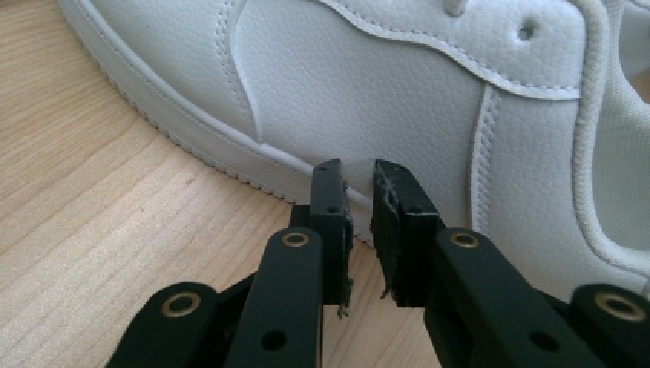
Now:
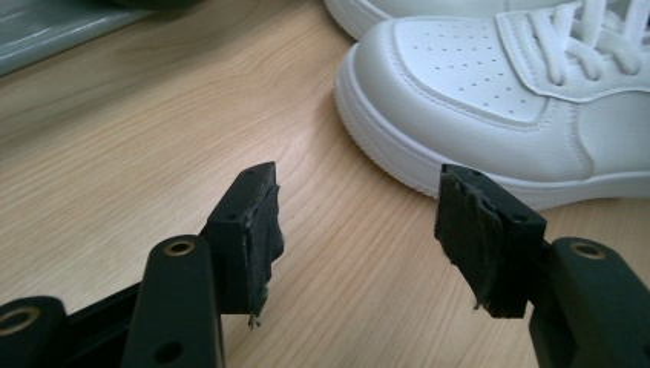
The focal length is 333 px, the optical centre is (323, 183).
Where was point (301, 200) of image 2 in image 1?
[154, 184]
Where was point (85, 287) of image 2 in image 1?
out of view
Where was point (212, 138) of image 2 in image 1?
[18, 108]
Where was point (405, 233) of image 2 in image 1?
hidden
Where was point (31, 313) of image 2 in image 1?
on the gripper
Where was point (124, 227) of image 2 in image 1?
out of view
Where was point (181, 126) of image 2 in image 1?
out of view
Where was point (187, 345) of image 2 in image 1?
on the gripper
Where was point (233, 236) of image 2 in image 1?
on the gripper
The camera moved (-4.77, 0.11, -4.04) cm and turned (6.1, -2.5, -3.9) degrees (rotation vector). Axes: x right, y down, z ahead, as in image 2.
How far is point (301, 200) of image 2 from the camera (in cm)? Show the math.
Same point in image 1: (154, 184)
Lens distortion: small
Without the rotation = (154, 184) rotated by (-6.1, 2.5, 3.9) degrees = (170, 208)
Disparity in x = 170 − 301 = -131 px
Pixels from centre = 170 − 323 = -153 px
Depth = (focal length × move right − pixels from centre × move ahead) ÷ disparity = (333 × (-4.77) − (-153) × (-4.04)) ÷ (-131) = (-1588.41 − 618.12) ÷ (-131) = -2206.53 ÷ (-131) = 16.8 cm
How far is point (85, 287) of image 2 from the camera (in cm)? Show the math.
Same point in image 1: out of view, so can't triangulate
Depth ≈ 12.4 cm
